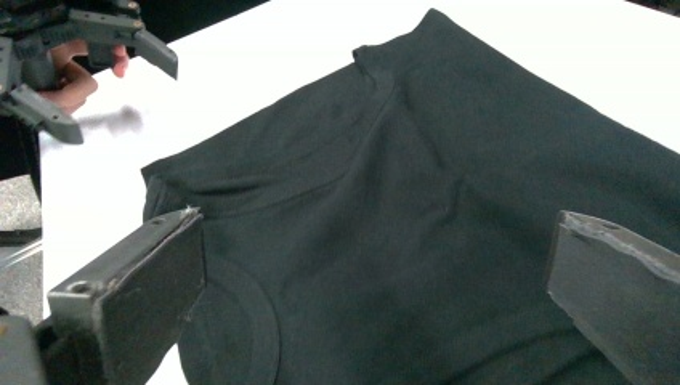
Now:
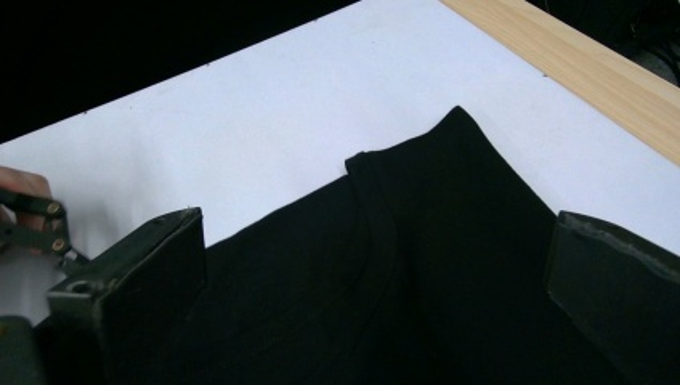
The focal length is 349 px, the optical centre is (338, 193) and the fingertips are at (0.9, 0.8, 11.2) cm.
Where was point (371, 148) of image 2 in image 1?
[371, 42]
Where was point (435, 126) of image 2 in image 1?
[418, 25]
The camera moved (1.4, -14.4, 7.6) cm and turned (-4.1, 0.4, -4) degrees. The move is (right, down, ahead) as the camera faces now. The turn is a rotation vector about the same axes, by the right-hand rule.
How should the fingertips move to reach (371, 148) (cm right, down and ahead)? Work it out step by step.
In image 1: (371, 42)
Lens distortion: small
Corrected for the turn = (371, 42) rotated by (4.1, -0.4, 4) degrees = (381, 14)
Shift in y = 14 - 148 = -134 px
Pixels from centre = 14 - 193 = -179 px
Depth = (focal length * move down - pixels from centre * move ahead) / shift = (349 * (-14.4) - (-179) * 7.6) / (-134) = (-5025.6 - (-1360.4)) / (-134) = -3665.2 / (-134) = 27.4 cm
Right of the camera = (x - centre x) * depth / focal length = (371 - 338) * 27.4 / 349 = 2.6 cm
Down from the camera = (y - centre y) * depth / focal length = (148 - 193) * 27.4 / 349 = -3.5 cm
Offset = (right, down, depth) - fingertips = (2.6, -3.5, 27.4) - (0.9, 0.8, 11.2) = (1.7, -4.3, 16.2) cm
Between the fingers? no
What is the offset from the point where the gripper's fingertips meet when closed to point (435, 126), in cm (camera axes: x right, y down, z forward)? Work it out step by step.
In image 1: (418, 25)
Lens distortion: small
Corrected for the turn = (418, 25) rotated by (4.1, -0.4, 4) degrees = (431, 0)
Shift in y = 0 - 126 = -126 px
Pixels from centre = 0 - 193 = -193 px
Depth = (focal length * move down - pixels from centre * move ahead) / shift = (349 * (-14.4) - (-193) * 7.6) / (-126) = (-5025.6 - (-1466.8)) / (-126) = -3558.8 / (-126) = 28.2 cm
Right of the camera = (x - centre x) * depth / focal length = (435 - 338) * 28.2 / 349 = 7.8 cm
Down from the camera = (y - centre y) * depth / focal length = (126 - 193) * 28.2 / 349 = -5.4 cm
Offset = (right, down, depth) - fingertips = (7.8, -5.4, 28.2) - (0.9, 0.8, 11.2) = (6.9, -6.2, 17.0) cm
Between the fingers? no
